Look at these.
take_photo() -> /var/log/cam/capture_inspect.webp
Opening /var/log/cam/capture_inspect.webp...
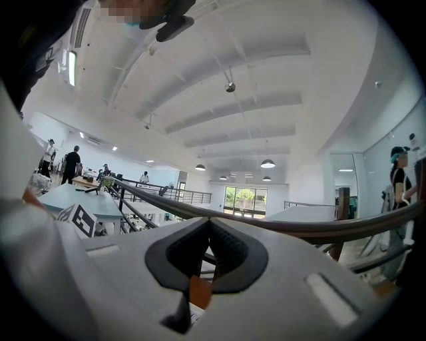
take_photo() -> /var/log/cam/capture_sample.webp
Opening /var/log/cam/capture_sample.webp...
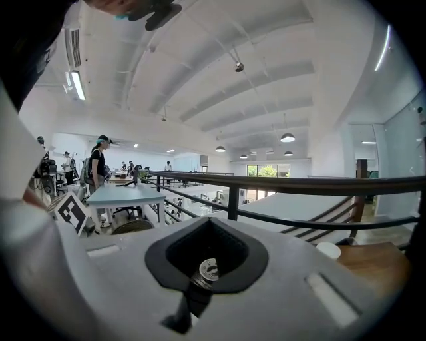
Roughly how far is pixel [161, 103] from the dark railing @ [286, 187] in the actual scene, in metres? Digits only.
4.37
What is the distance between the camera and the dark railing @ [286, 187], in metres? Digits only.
0.43
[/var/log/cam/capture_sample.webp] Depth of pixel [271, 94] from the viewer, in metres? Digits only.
2.61
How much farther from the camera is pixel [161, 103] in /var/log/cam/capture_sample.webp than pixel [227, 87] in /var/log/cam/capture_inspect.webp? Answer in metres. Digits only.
1.70
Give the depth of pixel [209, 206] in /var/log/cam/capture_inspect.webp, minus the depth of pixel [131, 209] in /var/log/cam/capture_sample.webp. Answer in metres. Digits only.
4.37
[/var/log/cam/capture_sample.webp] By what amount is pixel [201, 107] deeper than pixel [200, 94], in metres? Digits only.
0.61
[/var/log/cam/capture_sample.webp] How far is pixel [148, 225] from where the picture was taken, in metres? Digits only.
0.60
